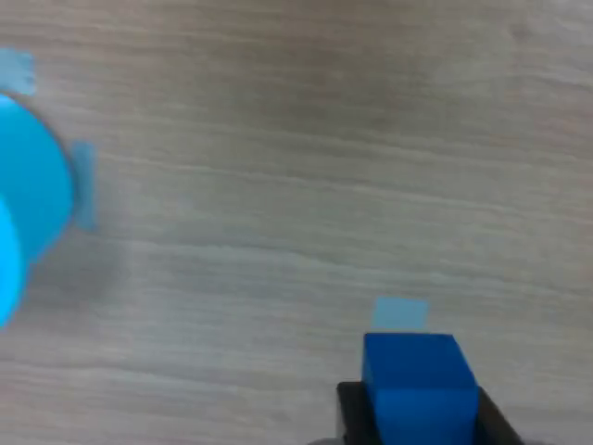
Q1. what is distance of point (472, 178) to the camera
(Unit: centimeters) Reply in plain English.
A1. Point (472, 178) sits 26.1 centimeters from the camera.

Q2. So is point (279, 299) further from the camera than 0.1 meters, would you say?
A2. yes

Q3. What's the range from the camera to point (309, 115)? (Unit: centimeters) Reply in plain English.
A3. Relative to the camera, point (309, 115) sits at a depth of 25.0 centimeters.

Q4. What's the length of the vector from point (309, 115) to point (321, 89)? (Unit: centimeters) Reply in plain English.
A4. Measured point to point, point (309, 115) and point (321, 89) are 1.2 centimeters apart.

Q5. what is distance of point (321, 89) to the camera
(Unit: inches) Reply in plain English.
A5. From where the picture was taken, point (321, 89) is about 9.7 inches away.

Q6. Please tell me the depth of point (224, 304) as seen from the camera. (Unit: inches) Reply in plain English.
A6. The camera is separated from point (224, 304) by 11.4 inches.

